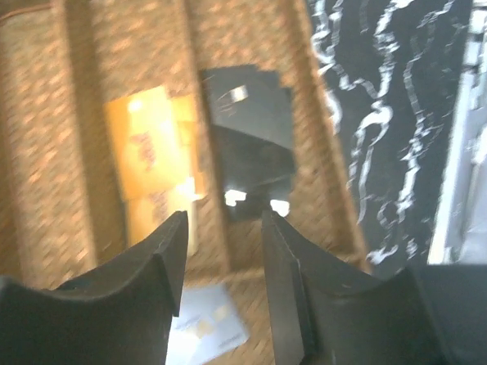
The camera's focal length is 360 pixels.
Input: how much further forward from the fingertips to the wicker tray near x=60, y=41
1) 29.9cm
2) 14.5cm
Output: 2) 14.5cm
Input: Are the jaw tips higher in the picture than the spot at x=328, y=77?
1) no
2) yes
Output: 1) no
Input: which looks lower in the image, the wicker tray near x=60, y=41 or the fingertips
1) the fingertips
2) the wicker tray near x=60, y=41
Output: 1) the fingertips
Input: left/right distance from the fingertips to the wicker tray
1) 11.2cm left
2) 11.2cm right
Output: 1) 11.2cm left
